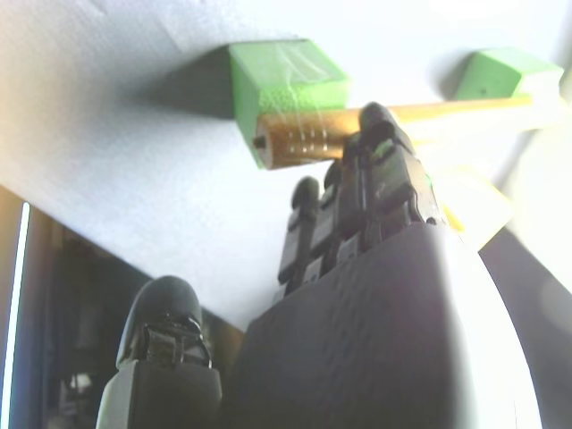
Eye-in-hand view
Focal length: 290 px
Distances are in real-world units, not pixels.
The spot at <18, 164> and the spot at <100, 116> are 0.063 m apart.
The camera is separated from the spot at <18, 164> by 0.188 m.
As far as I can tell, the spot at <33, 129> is 0.178 m from the camera.
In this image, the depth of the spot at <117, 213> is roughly 0.250 m.
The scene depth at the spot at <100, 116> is 0.191 m.
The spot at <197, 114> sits 0.220 m from the camera.
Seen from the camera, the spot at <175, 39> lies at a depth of 0.180 m.
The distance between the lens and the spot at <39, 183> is 0.204 m.
